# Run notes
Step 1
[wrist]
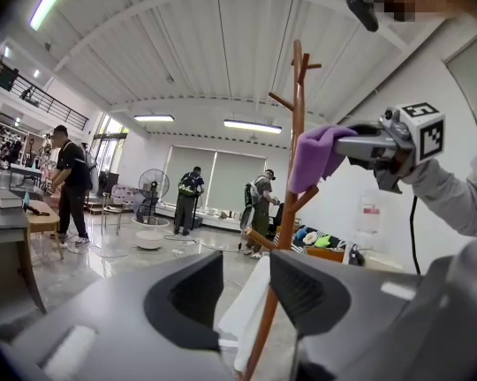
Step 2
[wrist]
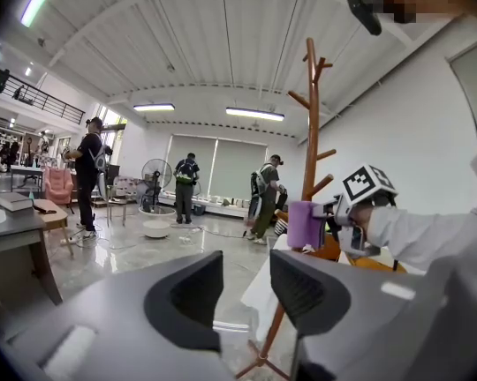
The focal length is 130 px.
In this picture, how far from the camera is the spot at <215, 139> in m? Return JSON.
{"value_m": 4.2}
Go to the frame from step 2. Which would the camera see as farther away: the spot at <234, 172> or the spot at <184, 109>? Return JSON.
{"value": "spot at <234, 172>"}
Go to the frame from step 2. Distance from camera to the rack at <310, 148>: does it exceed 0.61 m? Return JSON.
{"value": false}
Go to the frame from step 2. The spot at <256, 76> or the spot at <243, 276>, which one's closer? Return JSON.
{"value": "spot at <243, 276>"}
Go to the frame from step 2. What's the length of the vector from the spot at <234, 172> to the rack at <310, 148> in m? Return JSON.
{"value_m": 4.0}
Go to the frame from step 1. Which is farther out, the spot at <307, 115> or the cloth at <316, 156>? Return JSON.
{"value": "spot at <307, 115>"}
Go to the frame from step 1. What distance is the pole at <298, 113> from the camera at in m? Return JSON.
{"value_m": 0.3}
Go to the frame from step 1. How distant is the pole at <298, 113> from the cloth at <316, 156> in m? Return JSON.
{"value_m": 0.2}
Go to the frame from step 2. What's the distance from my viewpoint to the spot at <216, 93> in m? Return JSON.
{"value_m": 2.2}
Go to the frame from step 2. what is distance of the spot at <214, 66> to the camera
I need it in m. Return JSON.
{"value_m": 1.7}
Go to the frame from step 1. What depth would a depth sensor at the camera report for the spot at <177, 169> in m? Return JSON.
{"value_m": 4.4}
